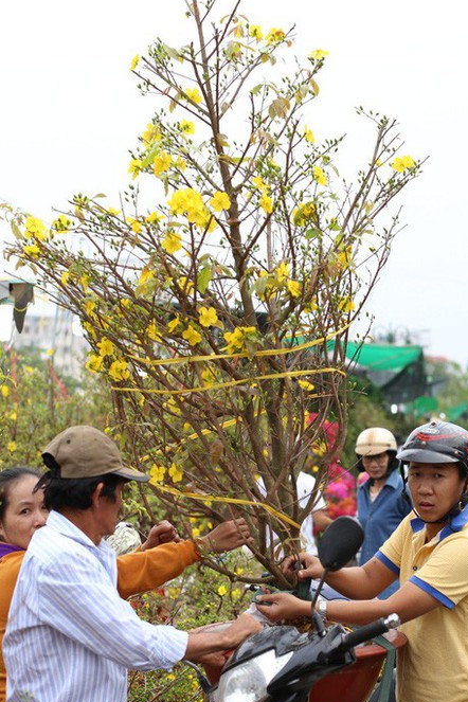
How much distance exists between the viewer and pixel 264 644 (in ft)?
9.95

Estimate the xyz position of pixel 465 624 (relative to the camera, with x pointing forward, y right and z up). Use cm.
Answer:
(339, 66, -78)

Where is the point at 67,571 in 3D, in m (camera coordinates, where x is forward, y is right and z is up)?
(2.78, -0.39, -0.51)

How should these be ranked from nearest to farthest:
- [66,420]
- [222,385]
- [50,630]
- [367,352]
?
1. [50,630]
2. [222,385]
3. [66,420]
4. [367,352]

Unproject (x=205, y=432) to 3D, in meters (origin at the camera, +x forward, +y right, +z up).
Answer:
(3.65, -0.09, -0.25)

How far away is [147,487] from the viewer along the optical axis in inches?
149

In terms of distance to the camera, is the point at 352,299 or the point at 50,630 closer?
the point at 50,630

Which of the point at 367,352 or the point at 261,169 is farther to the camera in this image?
the point at 367,352

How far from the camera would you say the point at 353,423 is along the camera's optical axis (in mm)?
13731

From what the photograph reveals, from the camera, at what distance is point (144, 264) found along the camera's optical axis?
359cm

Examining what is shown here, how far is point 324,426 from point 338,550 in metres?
0.74

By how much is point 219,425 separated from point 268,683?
861 mm

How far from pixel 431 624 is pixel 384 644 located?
0.50 feet

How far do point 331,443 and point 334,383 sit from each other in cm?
23

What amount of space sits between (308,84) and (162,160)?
530mm

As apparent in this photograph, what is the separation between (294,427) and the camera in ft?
11.9

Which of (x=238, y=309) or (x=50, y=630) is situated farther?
(x=238, y=309)

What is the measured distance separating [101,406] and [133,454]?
17.7 ft

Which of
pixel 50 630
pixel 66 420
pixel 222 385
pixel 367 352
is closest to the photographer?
pixel 50 630

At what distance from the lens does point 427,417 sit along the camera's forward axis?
1566 cm

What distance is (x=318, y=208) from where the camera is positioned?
3.57 m

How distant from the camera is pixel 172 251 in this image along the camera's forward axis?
3396mm

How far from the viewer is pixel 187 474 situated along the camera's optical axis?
361 cm
